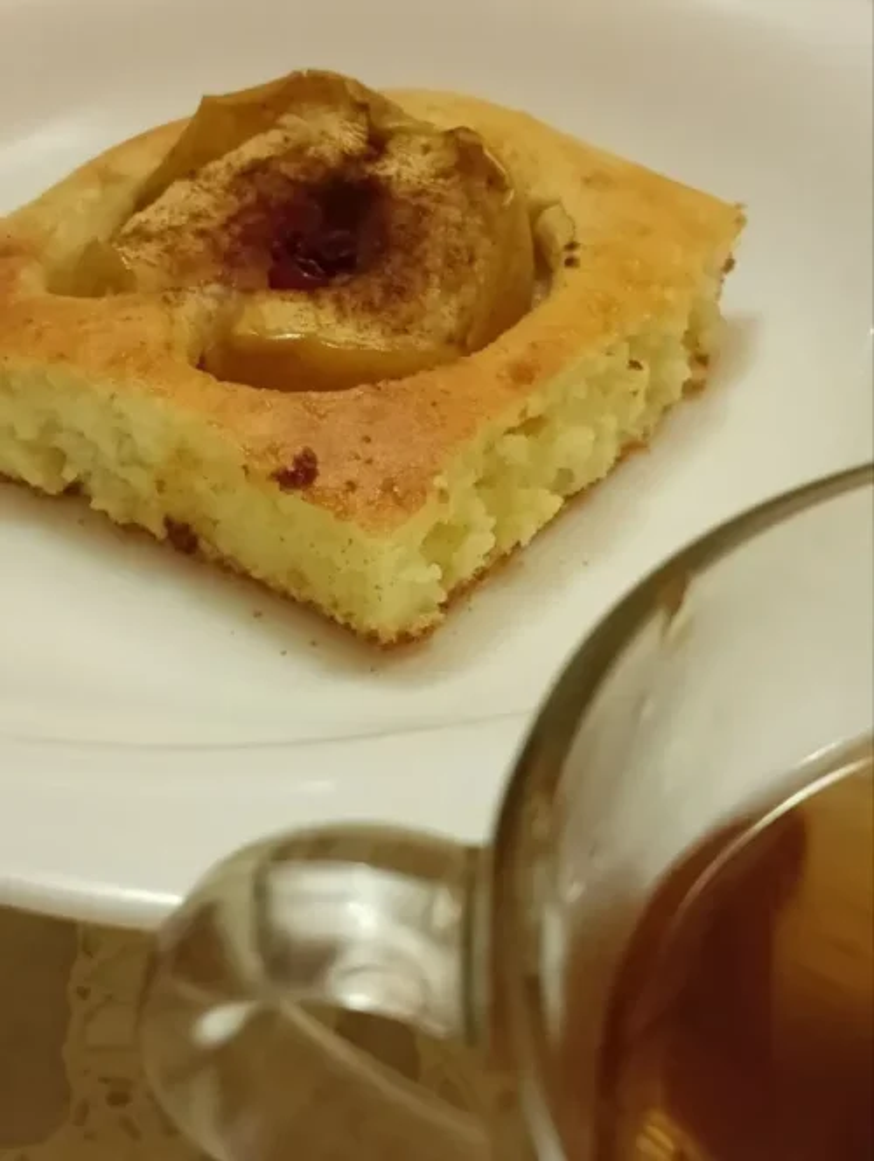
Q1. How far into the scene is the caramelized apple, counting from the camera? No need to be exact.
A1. 38 centimetres.

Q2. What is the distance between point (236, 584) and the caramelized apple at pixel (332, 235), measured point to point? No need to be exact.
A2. 6 centimetres.

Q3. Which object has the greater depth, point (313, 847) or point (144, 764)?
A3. Point (144, 764).

